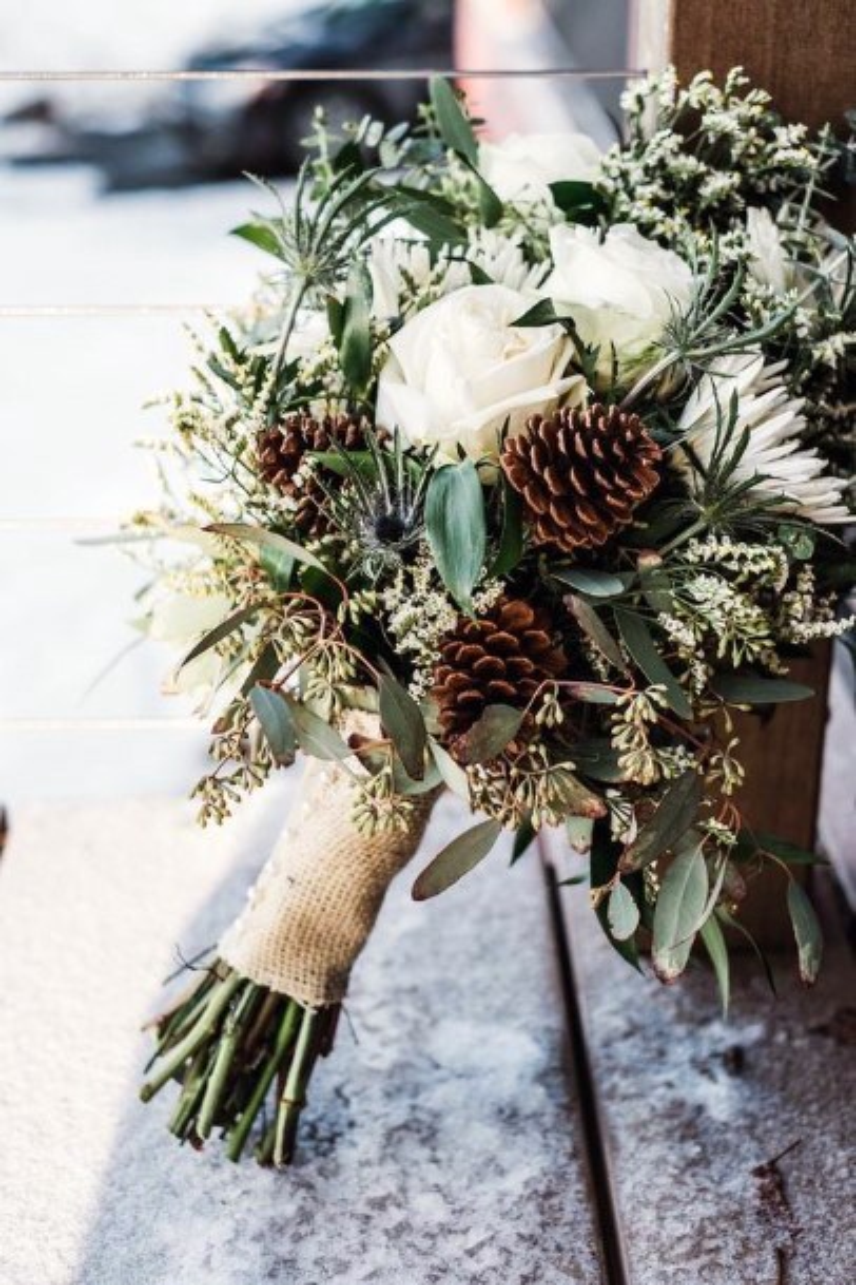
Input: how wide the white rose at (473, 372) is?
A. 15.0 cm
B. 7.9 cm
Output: B
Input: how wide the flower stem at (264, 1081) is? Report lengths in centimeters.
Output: 0.6 cm
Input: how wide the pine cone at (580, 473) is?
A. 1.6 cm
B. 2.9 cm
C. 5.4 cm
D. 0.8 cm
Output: C
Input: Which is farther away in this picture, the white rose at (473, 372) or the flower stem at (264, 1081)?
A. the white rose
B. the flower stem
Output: B
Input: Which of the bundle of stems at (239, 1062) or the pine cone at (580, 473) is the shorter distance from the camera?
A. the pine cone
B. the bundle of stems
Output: A
